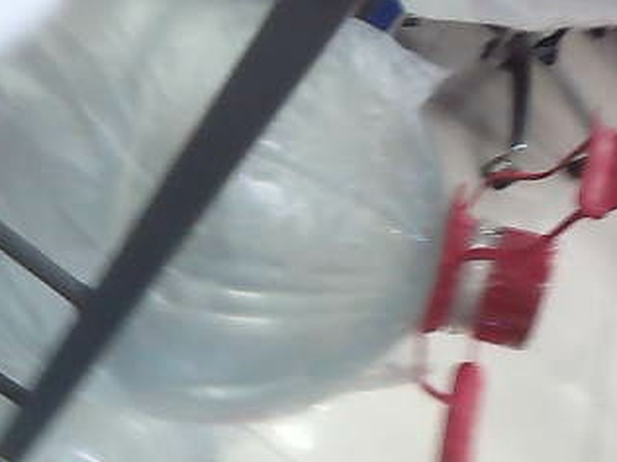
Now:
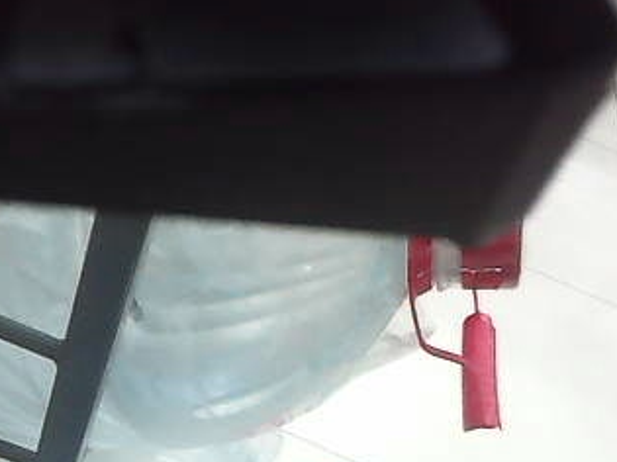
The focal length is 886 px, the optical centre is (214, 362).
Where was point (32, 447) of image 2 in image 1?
[19, 381]
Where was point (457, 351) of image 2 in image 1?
[448, 394]
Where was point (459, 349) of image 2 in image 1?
[450, 392]
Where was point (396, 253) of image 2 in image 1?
[421, 288]
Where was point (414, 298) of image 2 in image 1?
[424, 334]
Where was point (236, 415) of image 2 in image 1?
[225, 402]
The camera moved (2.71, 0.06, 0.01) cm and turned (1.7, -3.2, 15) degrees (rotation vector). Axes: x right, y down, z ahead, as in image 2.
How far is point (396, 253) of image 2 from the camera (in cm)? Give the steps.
Match in image 1: (421, 288)
Lens distortion: small
Without the rotation = (421, 288) rotated by (-1.7, 3.2, -15) degrees = (449, 255)
Shift in x = 449 - 396 = 53 px
Pixels from centre = 449 - 214 = 235 px
Depth = (focal length × move right - pixels from centre × move ahead) / shift = (886 × 2.71 - 235 × 0.01) / 53 = (2401.06 - 2.35) / 53 = 2398.71 / 53 = 45.3 cm
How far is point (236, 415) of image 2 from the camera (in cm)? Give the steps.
Match in image 1: (225, 402)
Lens distortion: small
Without the rotation = (225, 402) rotated by (-1.7, 3.2, -15) degrees = (288, 418)
Shift in x = 288 - 236 = 52 px
Pixels from centre = 288 - 214 = 74 px
Depth = (focal length × move right - pixels from centre × move ahead) / shift = (886 × 2.71 - 74 × 0.01) / 52 = (2401.06 - 0.74) / 52 = 2400.32 / 52 = 46.2 cm
